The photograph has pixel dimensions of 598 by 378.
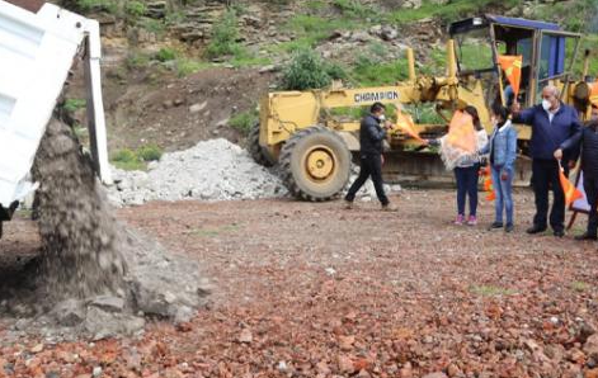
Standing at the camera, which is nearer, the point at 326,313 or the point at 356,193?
the point at 326,313

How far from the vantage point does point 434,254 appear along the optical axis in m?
6.24

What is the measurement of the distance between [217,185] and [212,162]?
0.82 meters

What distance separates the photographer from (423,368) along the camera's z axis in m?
3.63

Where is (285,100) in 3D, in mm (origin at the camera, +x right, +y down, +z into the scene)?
(-222, -1420, 11133)

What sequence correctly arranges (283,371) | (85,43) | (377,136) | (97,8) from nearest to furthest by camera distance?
(283,371)
(85,43)
(377,136)
(97,8)

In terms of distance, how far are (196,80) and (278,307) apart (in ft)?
44.1

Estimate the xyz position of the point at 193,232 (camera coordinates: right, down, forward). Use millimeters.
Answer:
(-1137, 473, 7555)

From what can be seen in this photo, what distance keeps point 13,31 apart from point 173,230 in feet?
13.2

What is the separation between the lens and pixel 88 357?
390 centimetres

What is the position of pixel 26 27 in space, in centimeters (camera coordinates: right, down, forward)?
(-152, -90, 392)

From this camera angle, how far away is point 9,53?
154 inches

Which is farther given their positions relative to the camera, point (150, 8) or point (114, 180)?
point (150, 8)

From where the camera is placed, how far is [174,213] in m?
9.17

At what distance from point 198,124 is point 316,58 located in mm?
3213

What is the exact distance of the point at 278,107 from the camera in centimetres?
1112

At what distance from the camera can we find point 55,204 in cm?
452

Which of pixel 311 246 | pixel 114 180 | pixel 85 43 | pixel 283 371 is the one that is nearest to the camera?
pixel 283 371

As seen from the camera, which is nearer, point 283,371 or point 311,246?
point 283,371

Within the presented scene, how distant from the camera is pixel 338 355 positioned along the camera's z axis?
3790 mm

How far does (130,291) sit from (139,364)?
2.69ft

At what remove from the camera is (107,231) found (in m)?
4.70

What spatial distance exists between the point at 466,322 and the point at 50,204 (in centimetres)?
273
